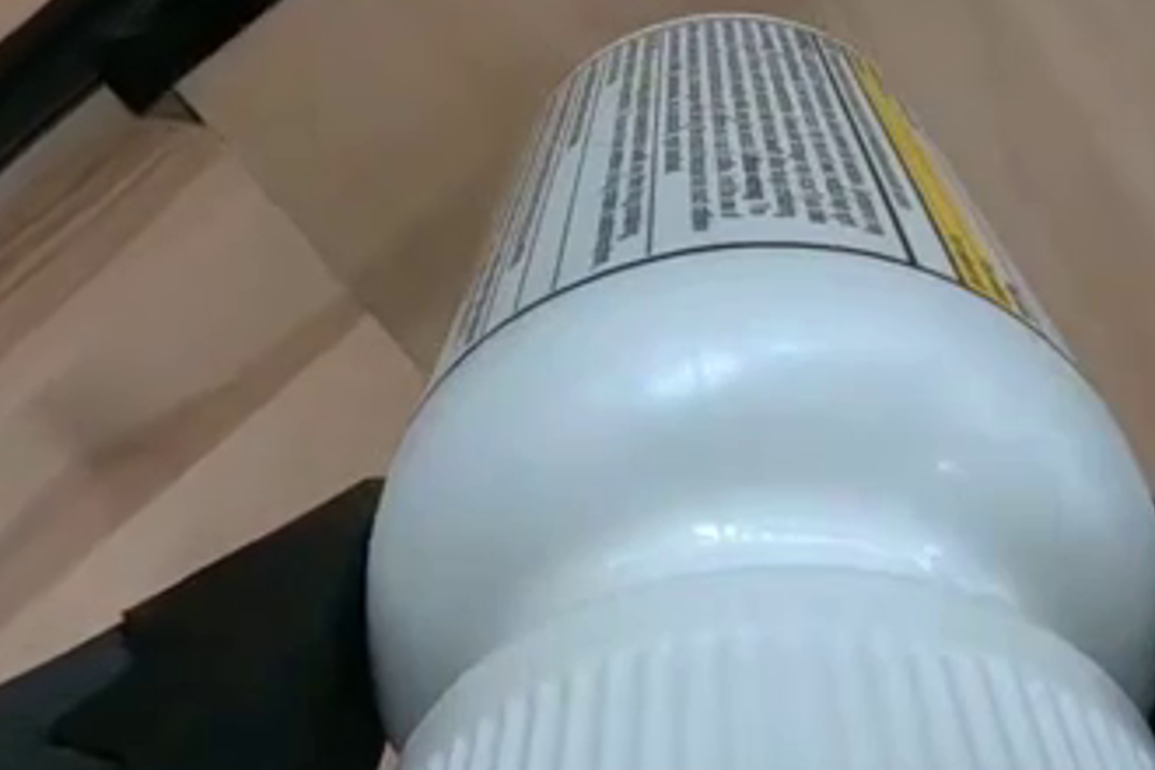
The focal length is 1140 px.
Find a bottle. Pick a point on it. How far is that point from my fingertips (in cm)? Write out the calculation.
Where the fingertips would meet: pixel (770, 539), depth ≈ 11.0 cm
Bottle: pixel (771, 544), depth ≈ 7.4 cm
Ahead = object depth − fingertip depth = 7.4 − 11.0 = -3.6 cm
Right of the fingertips ≈ -0.3 cm
Down from the fingertips ≈ -0.6 cm
Distance = √(ahead² + right² + down²) = √((-3.6)² + (-0.3)² + (-0.6)²) = 3.7 cm
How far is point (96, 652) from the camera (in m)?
0.070
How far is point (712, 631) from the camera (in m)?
0.064
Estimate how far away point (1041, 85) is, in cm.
20.3
